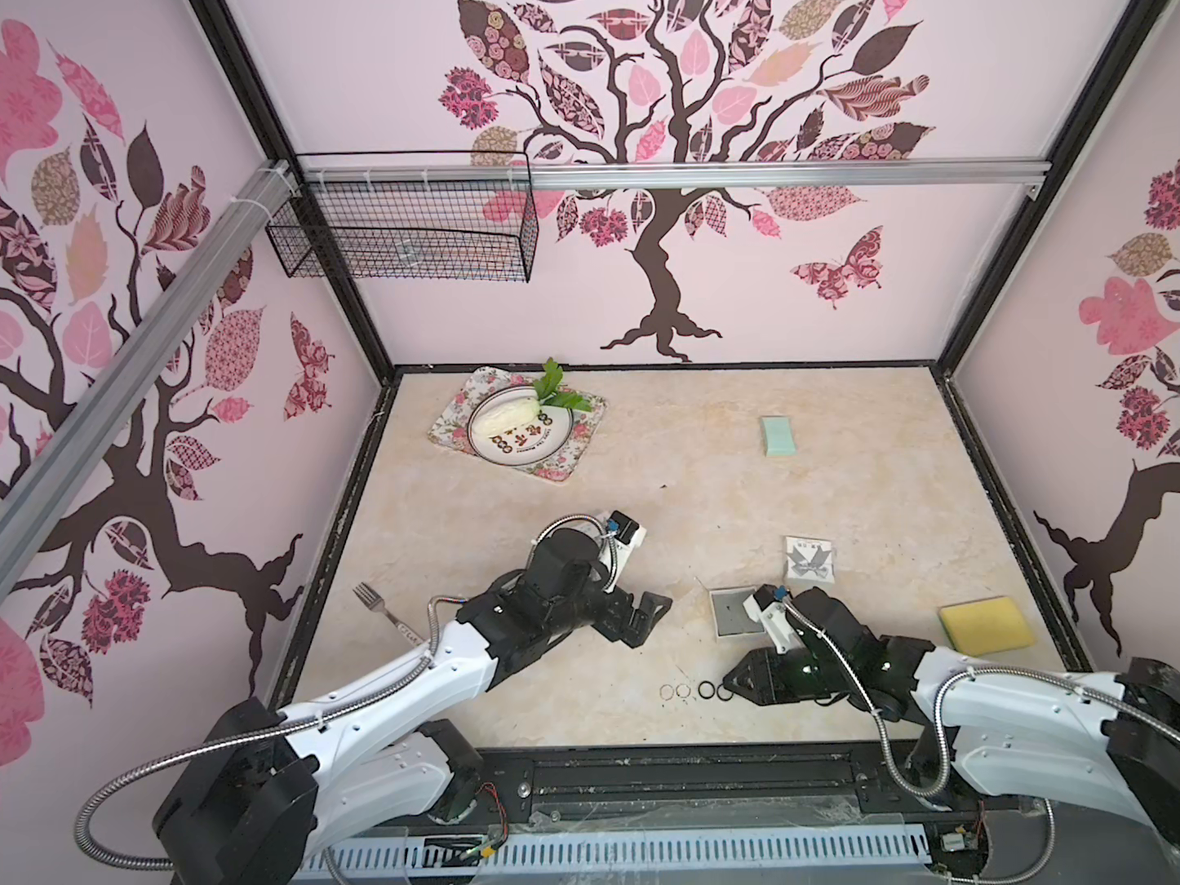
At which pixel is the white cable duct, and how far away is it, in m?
(689, 850), 0.713 m
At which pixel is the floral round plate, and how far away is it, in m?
(509, 426), 1.096 m
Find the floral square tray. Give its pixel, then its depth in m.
(499, 416), 1.082 m
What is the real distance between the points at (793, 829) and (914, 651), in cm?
29.9
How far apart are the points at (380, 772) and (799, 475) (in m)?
0.768
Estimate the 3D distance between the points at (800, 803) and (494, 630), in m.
0.463
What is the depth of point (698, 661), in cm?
86.0
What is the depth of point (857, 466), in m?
1.089
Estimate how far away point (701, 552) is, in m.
0.962
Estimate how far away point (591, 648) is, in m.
0.870
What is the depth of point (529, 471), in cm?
106.6
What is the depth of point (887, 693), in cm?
61.9
